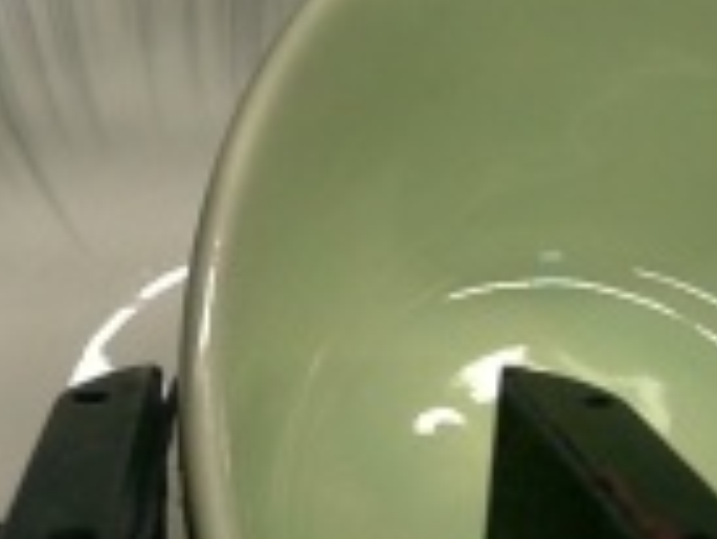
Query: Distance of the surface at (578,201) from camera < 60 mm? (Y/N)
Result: N
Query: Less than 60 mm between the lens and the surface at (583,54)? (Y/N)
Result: N
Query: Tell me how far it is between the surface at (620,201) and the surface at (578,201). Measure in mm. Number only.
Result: 5
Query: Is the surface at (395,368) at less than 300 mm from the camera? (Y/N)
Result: Y
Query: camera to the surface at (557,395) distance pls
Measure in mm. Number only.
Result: 95
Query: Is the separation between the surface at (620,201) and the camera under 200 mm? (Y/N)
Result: Y
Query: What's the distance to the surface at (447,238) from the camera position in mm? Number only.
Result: 143
